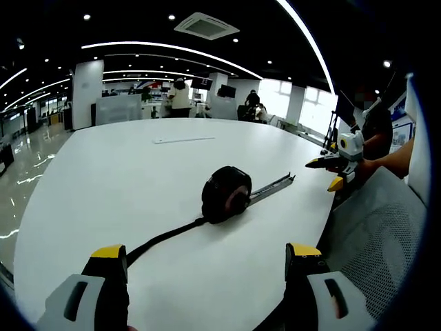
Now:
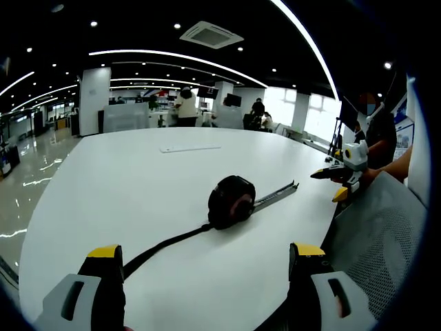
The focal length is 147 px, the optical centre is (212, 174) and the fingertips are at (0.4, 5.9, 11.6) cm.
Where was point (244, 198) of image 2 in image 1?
[239, 190]
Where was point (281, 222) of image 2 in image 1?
[277, 215]
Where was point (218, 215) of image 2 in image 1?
[212, 208]
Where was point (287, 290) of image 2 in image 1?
[284, 290]
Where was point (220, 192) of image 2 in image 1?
[214, 184]
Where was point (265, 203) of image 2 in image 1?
[261, 195]
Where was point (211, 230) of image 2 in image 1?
[205, 224]
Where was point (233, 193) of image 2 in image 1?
[229, 185]
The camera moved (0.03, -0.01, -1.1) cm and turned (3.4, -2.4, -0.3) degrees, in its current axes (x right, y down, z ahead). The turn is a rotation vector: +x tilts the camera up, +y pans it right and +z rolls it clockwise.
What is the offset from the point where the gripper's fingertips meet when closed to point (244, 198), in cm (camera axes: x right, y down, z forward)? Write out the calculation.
In image 1: (239, 190)
Lens distortion: small
Without the rotation = (239, 190) rotated by (-3.4, 2.4, 0.3) degrees = (246, 199)
Disparity in x = 246 - 244 = 2 px, too small to triangulate
Depth: about 22.7 cm
Right of the camera = (x - centre x) * depth / focal length = (244 - 212) * 22.7 / 147 = 4.9 cm
Down from the camera = (y - centre y) * depth / focal length = (198 - 174) * 22.7 / 147 = 3.7 cm
Offset = (right, down, depth) - fingertips = (4.9, 3.7, 22.7) - (0.4, 5.9, 11.6) = (4.5, -2.2, 11.1) cm
If I closed now, would that point be between the fingertips? no
